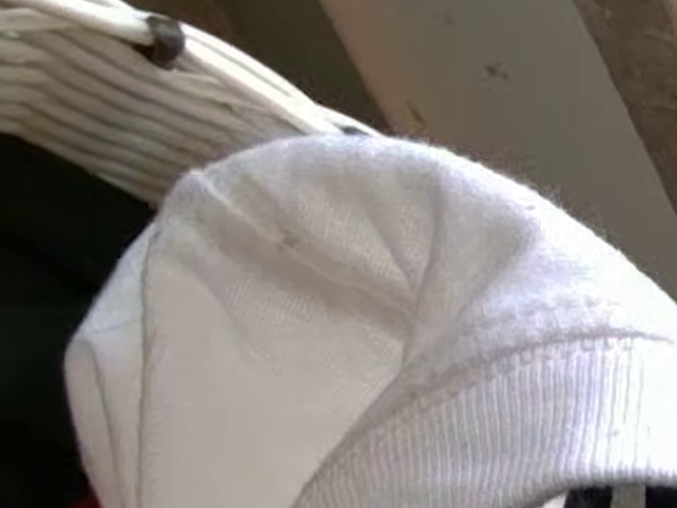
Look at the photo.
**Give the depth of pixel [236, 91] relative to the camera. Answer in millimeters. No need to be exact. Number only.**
224

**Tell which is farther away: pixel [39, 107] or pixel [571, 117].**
pixel [571, 117]

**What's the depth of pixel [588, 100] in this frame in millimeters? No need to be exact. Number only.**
443

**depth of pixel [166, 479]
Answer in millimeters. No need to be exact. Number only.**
193

